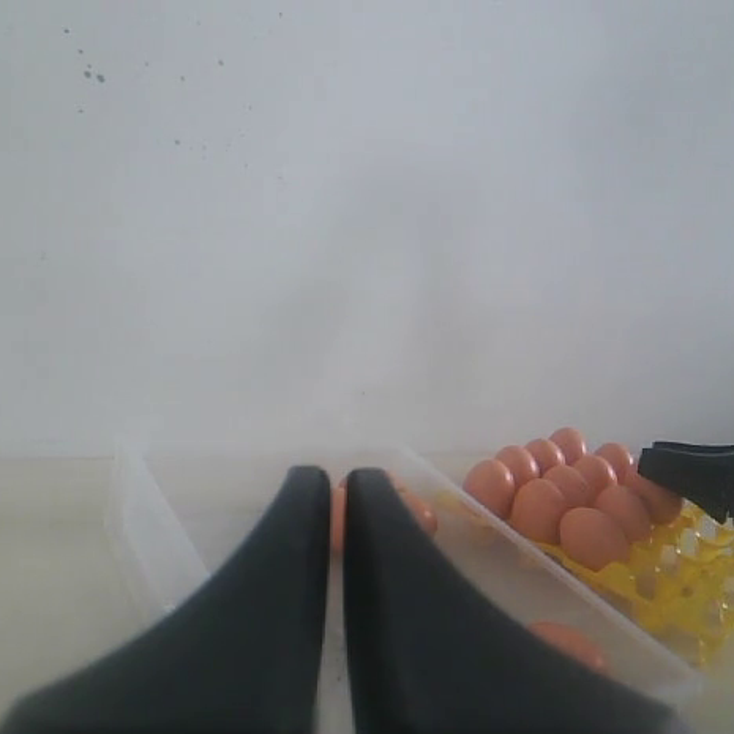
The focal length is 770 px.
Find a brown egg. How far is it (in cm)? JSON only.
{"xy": [592, 537], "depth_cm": 59.4}
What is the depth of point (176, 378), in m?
0.663
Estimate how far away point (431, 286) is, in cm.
71.0
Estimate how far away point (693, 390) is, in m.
0.859
